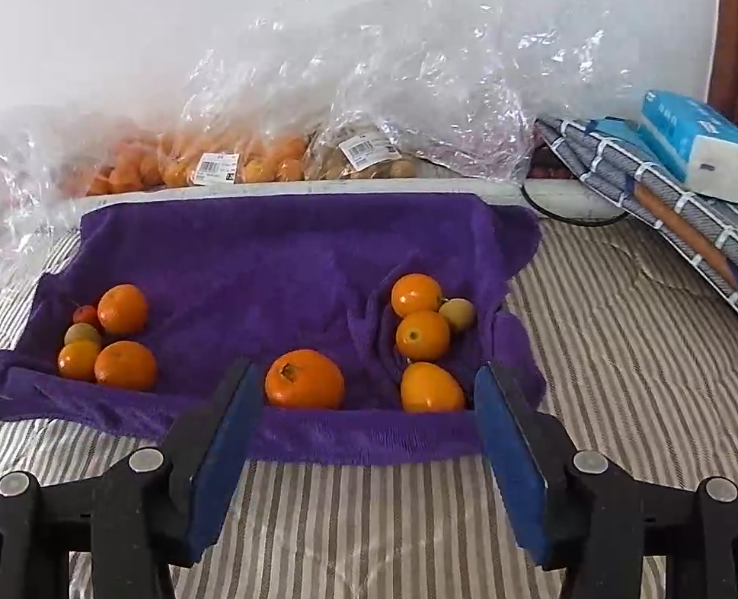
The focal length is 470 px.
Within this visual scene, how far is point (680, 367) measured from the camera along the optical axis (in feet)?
0.859

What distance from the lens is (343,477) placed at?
0.786ft

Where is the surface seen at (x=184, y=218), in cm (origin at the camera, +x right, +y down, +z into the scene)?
(-16.2, -6.8, 38.6)

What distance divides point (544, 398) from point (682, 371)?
0.337 feet

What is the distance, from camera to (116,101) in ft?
1.609

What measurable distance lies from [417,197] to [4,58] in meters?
0.602

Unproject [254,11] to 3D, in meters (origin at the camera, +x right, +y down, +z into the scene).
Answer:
(-0.125, -0.309, 0.428)

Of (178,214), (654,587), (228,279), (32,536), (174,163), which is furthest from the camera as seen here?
(174,163)

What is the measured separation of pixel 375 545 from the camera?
20.9cm

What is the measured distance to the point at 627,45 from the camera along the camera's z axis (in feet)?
1.448

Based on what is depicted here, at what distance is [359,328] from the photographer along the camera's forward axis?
0.300m

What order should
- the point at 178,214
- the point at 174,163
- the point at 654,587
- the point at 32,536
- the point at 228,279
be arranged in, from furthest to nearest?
the point at 174,163 → the point at 178,214 → the point at 228,279 → the point at 654,587 → the point at 32,536

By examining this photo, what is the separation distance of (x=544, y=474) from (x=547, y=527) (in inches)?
0.45

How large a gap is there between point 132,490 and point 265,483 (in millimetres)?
183

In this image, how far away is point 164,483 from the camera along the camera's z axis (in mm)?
73

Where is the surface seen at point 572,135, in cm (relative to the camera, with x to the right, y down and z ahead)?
(17.8, -13.9, 36.3)

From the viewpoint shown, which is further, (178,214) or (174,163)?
(174,163)

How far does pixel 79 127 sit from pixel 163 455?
0.496m

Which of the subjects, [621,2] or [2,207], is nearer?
[2,207]

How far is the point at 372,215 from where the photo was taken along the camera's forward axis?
37.3 cm

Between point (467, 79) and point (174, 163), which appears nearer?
point (467, 79)

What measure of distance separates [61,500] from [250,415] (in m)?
0.047

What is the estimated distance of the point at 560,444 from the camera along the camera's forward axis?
84 millimetres
